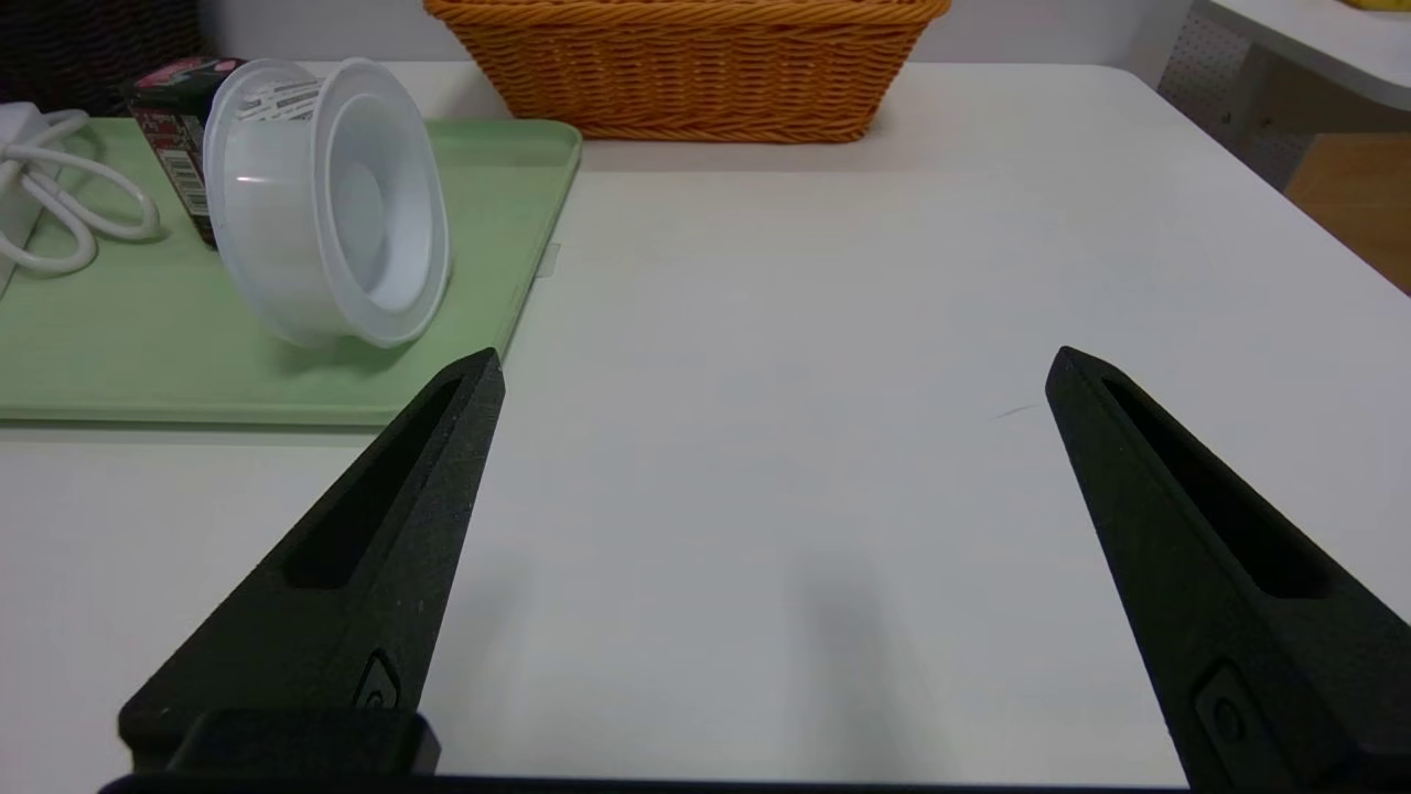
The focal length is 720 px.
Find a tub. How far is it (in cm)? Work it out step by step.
Location: (324, 204)
Endpoints: (324, 79), (328, 342)
Apparent size = √((328 - 324)² + (342 - 79)²) = 263 px
Actual size ≈ 9.1 cm
Depth = focal length × actual size / apparent size = 720 × 9.1 / 263 = 24.9 cm
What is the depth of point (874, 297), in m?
0.328
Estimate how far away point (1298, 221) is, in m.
0.384
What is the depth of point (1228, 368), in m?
0.290
